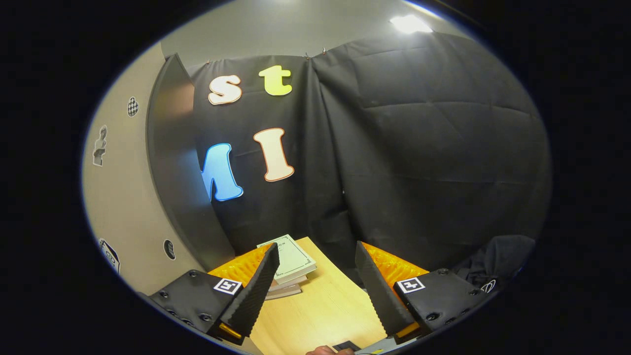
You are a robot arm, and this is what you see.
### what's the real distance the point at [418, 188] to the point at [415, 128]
Around 133mm.

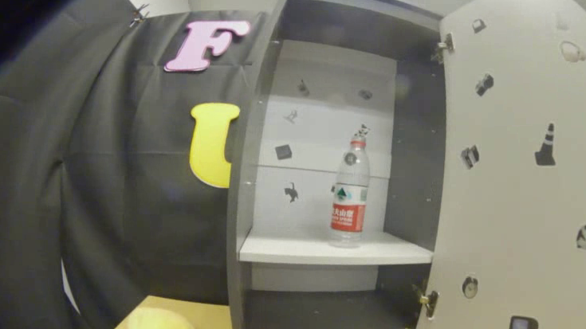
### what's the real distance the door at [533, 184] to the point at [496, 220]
Around 85mm.

